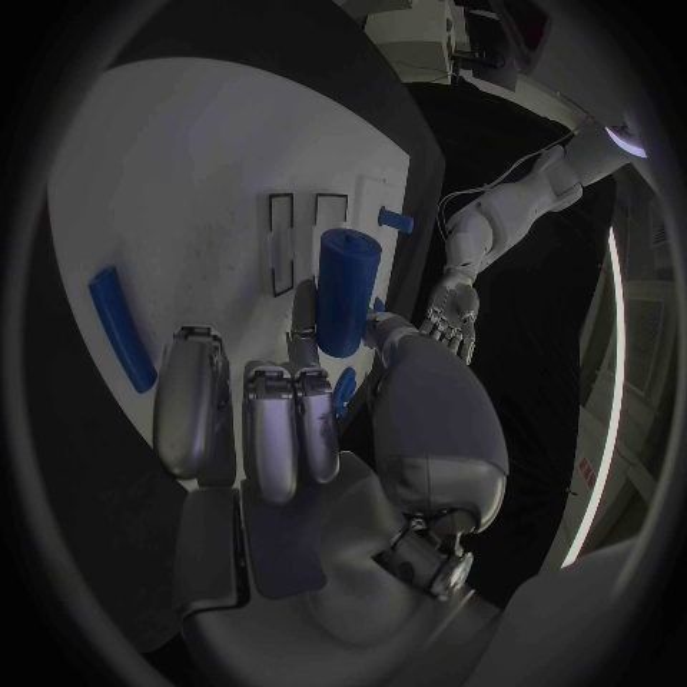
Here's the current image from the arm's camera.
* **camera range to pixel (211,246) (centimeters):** 9
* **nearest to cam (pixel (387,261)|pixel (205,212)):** pixel (205,212)
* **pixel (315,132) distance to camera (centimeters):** 11
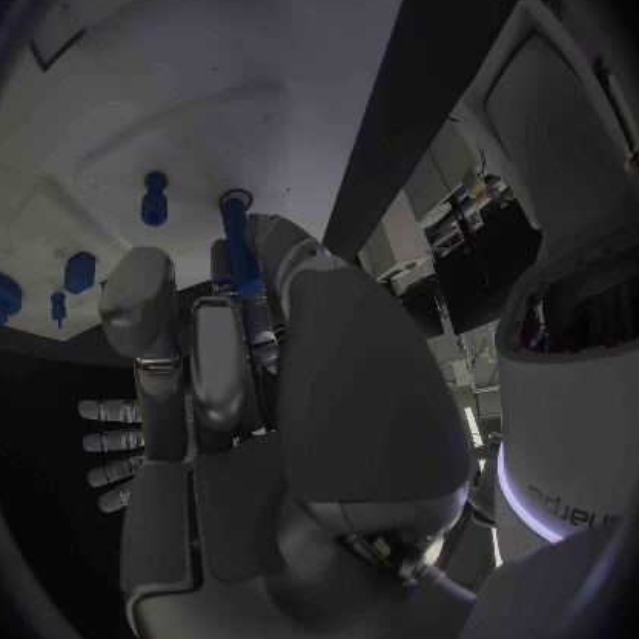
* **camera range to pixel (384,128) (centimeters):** 11
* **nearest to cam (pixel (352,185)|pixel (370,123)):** pixel (370,123)
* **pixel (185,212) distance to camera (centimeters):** 10
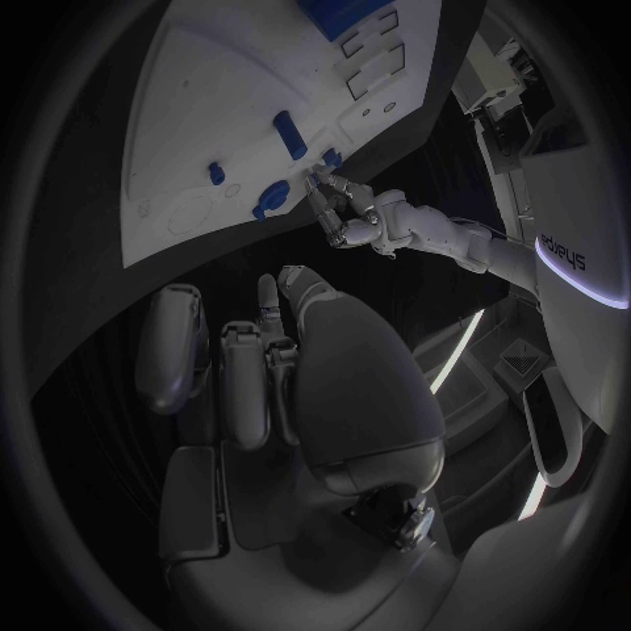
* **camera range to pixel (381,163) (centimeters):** 49
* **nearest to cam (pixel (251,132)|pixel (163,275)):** pixel (251,132)
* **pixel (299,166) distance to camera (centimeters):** 25
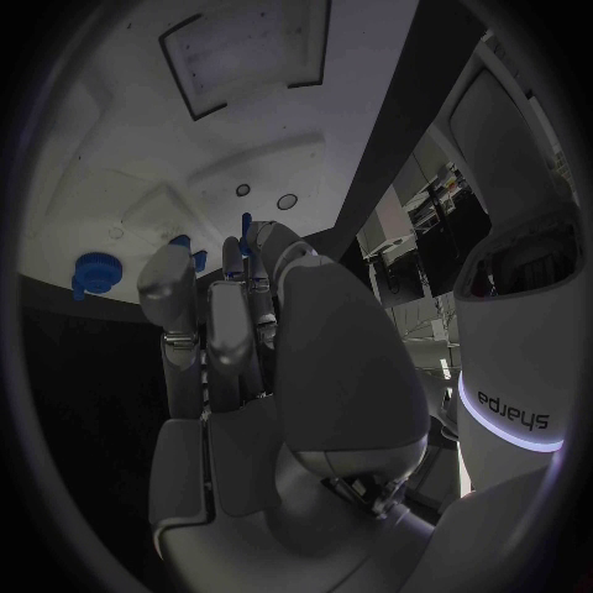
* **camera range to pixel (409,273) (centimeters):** 129
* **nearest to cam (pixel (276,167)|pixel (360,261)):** pixel (276,167)
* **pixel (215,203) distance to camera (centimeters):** 13
